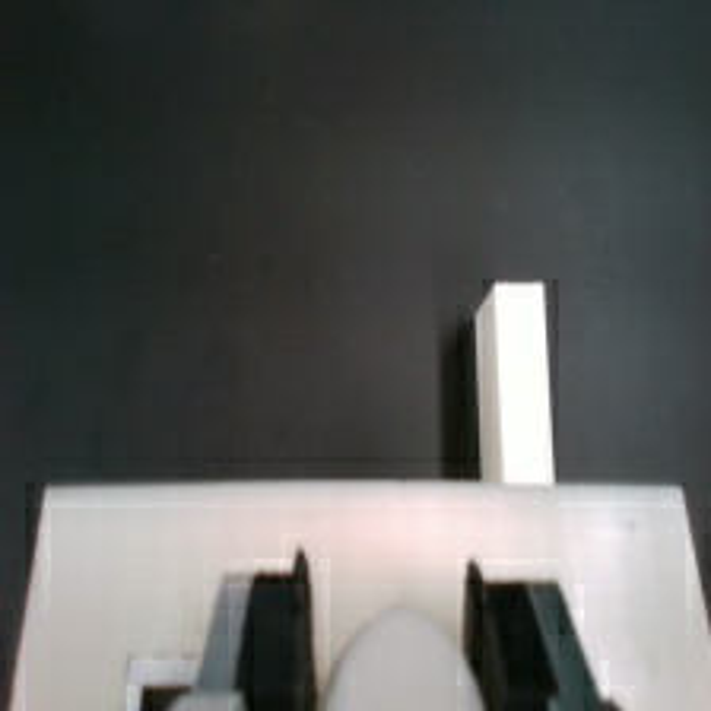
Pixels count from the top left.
In camera coordinates, the spot at pixel (138, 430) has a depth of 22.0 cm.
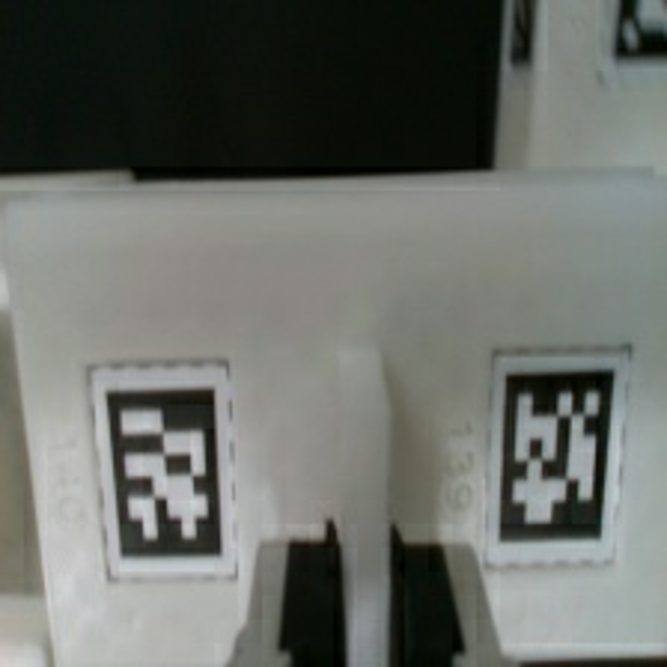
In camera coordinates, the spot at pixel (308, 135) has a depth of 15.1 cm.
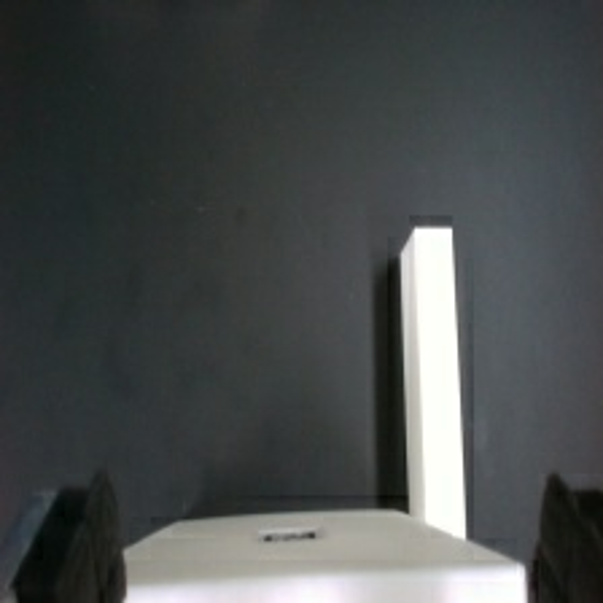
In camera coordinates, the spot at pixel (520, 321) has a depth of 26.0 cm.
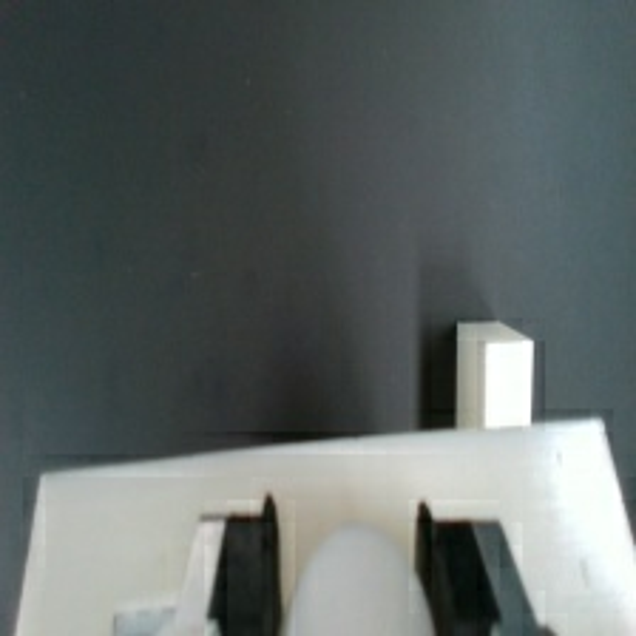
In camera coordinates, the spot at pixel (577, 197) has a depth of 21.8 cm.
